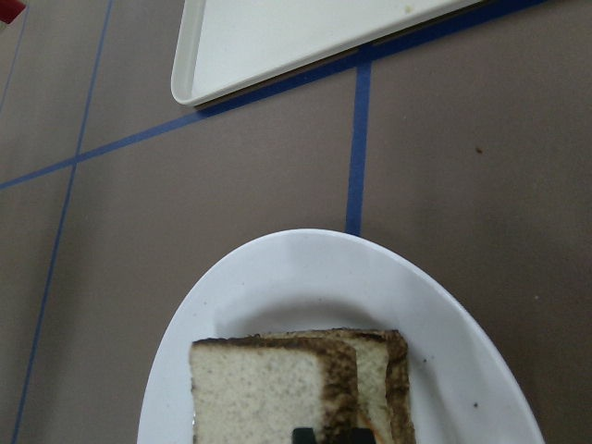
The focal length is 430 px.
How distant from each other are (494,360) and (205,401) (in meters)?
0.11

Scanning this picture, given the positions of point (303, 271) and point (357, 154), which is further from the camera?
point (357, 154)

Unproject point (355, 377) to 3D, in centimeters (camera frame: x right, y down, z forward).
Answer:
(2.1, 5.7, 15.6)

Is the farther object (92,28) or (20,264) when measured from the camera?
(92,28)

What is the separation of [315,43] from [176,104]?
0.537 feet

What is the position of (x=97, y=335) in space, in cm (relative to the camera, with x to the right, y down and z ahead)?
(-18.2, 10.5, 39.0)

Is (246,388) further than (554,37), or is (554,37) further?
(554,37)

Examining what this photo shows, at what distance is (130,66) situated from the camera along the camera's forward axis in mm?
483

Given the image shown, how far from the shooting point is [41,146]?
2.011 ft

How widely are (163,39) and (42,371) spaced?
1.211 feet

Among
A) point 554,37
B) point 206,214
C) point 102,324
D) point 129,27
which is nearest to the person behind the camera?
point 554,37

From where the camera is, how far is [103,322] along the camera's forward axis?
38.9cm

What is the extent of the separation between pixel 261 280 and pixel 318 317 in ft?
0.12

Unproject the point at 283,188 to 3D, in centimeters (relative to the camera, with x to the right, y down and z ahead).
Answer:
(-0.9, -2.2, 28.4)

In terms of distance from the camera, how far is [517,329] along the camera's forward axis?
17.8 centimetres

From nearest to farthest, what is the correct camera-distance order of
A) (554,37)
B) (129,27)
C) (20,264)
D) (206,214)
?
1. (554,37)
2. (206,214)
3. (129,27)
4. (20,264)

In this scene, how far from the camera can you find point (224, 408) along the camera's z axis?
0.17 m

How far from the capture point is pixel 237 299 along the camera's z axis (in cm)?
24.7

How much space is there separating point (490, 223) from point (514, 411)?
83 mm

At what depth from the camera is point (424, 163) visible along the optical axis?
0.733 ft

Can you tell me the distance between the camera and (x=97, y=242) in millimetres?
432

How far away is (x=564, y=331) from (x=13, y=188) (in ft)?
2.38

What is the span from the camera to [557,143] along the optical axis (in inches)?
7.29
